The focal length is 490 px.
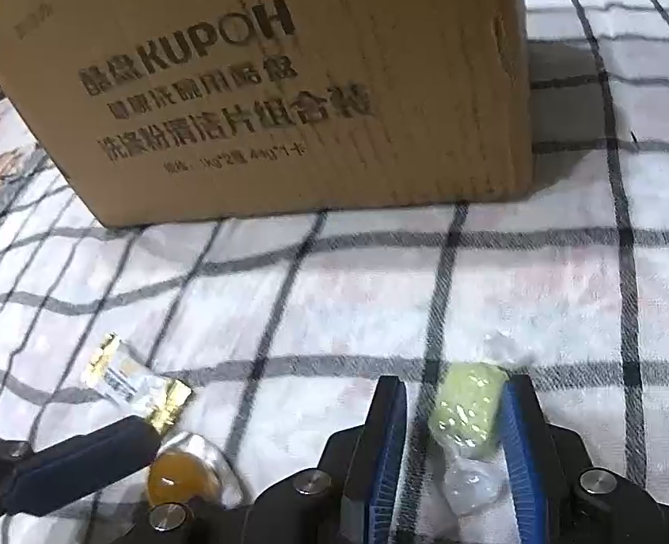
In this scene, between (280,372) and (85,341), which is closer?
(280,372)

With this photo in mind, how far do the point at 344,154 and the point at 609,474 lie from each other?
0.137m

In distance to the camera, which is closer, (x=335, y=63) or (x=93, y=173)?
(x=335, y=63)

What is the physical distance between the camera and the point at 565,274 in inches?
5.73

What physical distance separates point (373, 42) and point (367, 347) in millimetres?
95

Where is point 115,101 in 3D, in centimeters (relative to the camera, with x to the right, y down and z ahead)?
(-9.4, -6.7, 17.9)

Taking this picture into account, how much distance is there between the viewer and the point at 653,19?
8.97 inches

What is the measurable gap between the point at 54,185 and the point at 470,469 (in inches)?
15.39

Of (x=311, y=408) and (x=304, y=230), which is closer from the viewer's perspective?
(x=311, y=408)

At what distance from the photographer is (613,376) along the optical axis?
0.389 ft

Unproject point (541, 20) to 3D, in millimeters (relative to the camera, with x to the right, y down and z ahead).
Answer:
(124, -161, 260)

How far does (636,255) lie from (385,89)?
0.099 meters

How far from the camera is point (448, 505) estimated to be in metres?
0.116

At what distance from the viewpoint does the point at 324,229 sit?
0.658ft

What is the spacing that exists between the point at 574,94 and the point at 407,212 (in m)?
0.105

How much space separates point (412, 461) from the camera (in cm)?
12.8

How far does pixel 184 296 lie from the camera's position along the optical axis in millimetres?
207

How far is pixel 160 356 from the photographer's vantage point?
7.48 inches

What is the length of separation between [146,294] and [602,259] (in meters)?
0.193

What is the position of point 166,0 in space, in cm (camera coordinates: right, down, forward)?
(-6.0, -8.5, 13.6)

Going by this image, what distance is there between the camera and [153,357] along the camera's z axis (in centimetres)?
19.1

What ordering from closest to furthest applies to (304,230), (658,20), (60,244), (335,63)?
(335,63) < (304,230) < (658,20) < (60,244)

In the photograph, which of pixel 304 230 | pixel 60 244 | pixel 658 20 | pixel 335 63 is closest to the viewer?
pixel 335 63
